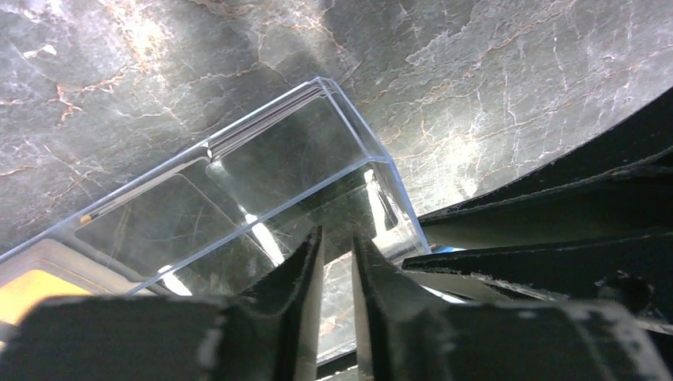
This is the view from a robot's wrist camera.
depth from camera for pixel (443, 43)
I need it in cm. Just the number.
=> 14.5
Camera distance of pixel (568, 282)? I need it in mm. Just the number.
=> 79
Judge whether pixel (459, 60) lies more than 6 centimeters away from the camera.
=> yes
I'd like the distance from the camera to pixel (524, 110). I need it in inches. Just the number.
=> 7.2
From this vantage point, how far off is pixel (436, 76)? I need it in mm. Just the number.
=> 154
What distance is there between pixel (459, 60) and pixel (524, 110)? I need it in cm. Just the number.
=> 5.6
